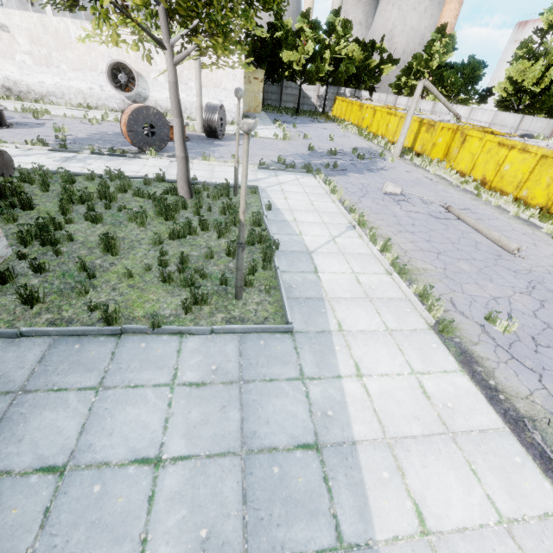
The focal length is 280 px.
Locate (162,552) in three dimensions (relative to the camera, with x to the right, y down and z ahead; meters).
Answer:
(-1.12, 2.70, 2.71)

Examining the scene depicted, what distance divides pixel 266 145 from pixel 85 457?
19272 mm

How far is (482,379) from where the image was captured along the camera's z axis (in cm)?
488

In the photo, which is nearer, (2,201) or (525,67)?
(2,201)

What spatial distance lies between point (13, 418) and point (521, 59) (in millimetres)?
34224

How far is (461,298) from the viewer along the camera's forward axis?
668cm

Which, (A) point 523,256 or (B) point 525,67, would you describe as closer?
(A) point 523,256

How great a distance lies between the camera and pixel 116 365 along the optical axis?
427cm

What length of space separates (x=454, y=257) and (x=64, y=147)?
54.5 ft

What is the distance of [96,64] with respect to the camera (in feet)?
67.0

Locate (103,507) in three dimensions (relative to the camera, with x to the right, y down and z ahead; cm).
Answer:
(-183, 244, 292)

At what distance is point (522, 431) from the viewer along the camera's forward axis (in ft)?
13.7

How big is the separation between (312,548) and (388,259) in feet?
20.9

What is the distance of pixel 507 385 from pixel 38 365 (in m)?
7.65

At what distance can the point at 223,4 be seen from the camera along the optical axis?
23.0ft

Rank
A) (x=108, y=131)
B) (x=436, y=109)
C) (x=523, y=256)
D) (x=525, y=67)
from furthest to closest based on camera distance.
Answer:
1. (x=436, y=109)
2. (x=525, y=67)
3. (x=108, y=131)
4. (x=523, y=256)

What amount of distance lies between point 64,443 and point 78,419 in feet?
0.96

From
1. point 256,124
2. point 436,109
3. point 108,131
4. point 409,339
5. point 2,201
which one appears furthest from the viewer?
point 436,109

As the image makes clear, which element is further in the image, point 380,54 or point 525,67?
point 380,54

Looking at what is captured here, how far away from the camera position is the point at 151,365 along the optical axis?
435cm

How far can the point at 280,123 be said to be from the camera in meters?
27.1

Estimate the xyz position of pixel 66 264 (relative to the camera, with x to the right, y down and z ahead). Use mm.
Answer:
(-4637, -257, 6094)

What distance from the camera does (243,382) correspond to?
429 cm
